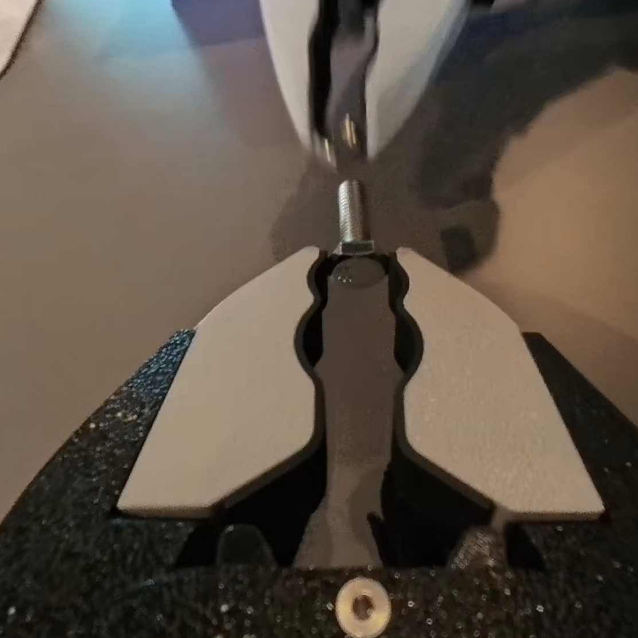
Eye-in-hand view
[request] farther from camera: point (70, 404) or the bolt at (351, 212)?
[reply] point (70, 404)
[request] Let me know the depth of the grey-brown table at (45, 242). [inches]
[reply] 10.3
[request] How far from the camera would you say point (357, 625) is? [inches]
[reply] 2.2
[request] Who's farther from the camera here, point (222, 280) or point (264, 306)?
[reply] point (222, 280)
